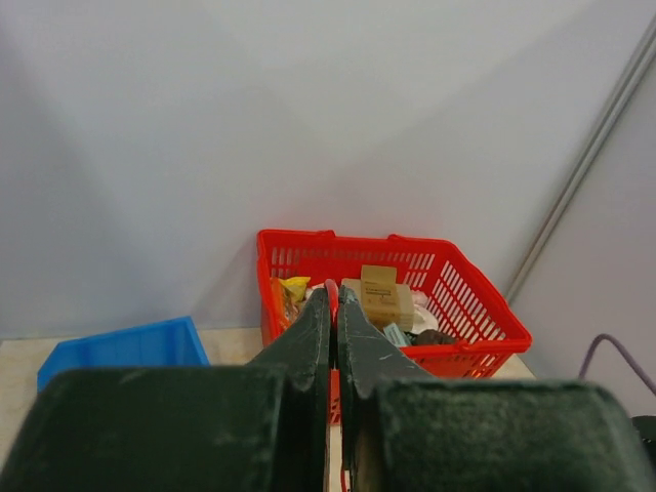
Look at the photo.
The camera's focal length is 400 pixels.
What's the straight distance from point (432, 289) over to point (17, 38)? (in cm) Around 84.9 cm.
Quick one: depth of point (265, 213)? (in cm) Depth: 76.2 cm.
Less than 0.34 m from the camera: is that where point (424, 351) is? No.
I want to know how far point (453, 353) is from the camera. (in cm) 62.5 cm.
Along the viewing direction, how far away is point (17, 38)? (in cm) 50.9 cm or so.
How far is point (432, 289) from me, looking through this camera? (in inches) Roughly 36.9 in.
